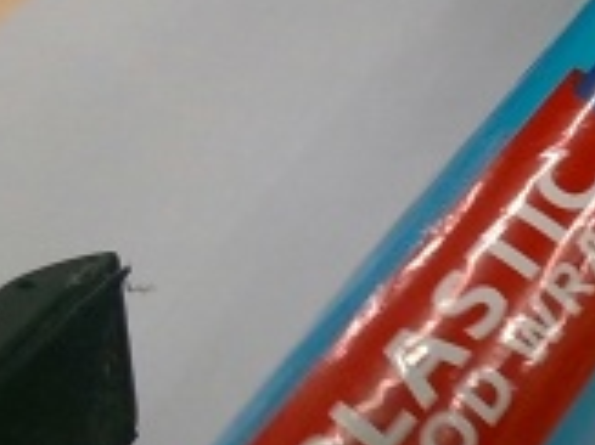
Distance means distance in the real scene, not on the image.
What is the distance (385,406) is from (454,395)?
0.011 m

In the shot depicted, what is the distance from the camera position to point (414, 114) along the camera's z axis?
0.275m

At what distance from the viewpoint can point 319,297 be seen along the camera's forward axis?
23.6cm

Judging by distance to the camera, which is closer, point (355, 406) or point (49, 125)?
point (355, 406)

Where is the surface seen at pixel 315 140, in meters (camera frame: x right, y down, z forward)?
(0.007, -0.029, 0.284)

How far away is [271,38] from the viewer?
1.102 ft

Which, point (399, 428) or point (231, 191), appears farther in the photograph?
point (231, 191)

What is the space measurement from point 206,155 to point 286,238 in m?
0.060

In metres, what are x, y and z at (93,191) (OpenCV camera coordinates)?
(-0.075, -0.011, 0.308)

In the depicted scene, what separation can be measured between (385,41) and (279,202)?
0.085 metres

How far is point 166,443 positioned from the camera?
0.223 m

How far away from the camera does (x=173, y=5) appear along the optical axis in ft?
1.248

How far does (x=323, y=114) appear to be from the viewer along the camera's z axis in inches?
11.51

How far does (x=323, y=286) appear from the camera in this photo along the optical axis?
0.239m

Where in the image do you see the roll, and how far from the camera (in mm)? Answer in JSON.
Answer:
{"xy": [505, 348], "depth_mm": 123}

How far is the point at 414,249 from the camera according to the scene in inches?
5.45

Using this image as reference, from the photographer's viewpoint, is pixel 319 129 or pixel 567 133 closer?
pixel 567 133
